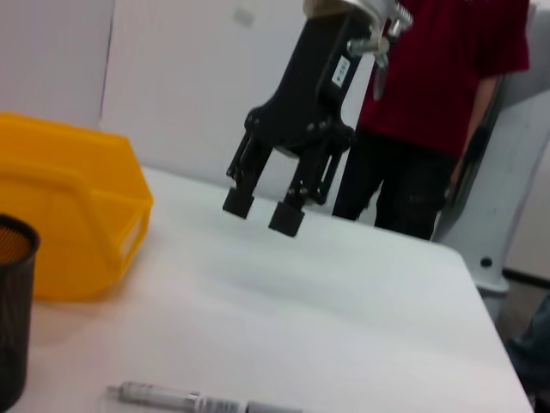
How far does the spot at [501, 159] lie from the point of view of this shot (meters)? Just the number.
1.96
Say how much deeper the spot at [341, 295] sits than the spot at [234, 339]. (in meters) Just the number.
0.12
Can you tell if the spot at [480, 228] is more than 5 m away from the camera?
No
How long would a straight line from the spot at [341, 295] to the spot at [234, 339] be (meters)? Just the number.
0.16
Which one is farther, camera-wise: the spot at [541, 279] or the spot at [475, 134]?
spot at [541, 279]
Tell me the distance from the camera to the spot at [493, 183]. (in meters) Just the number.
1.99
